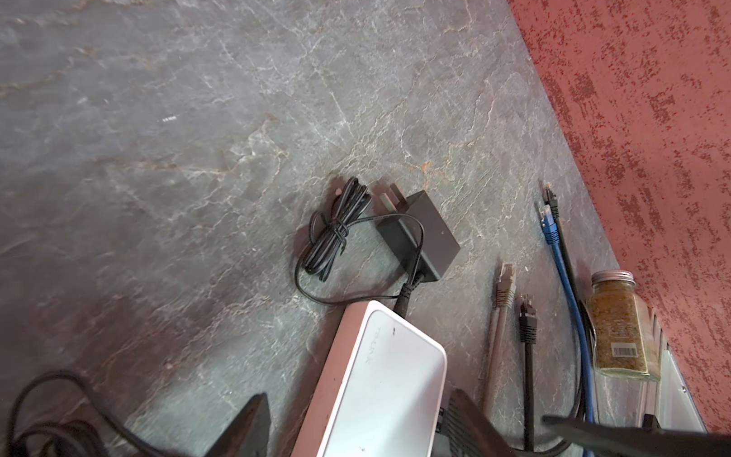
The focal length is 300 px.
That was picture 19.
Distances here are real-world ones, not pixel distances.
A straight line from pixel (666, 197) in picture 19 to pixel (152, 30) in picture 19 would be 67.6 centimetres long.
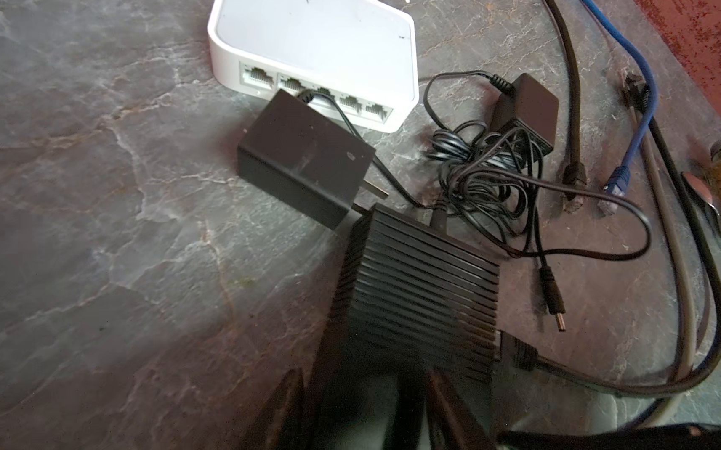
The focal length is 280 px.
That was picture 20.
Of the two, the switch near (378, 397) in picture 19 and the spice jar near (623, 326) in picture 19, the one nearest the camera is the switch.
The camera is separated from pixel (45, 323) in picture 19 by 10.7 centimetres.
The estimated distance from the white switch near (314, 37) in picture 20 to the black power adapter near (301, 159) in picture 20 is 6.8 centimetres.
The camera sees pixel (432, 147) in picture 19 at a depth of 27.3 centimetres.
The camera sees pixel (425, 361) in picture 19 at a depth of 17.9 centimetres.
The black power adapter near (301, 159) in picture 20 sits 11.4 centimetres from the camera.
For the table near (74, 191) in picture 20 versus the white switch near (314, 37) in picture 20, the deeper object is the white switch.
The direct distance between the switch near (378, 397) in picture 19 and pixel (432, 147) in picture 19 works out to 19.6 centimetres.
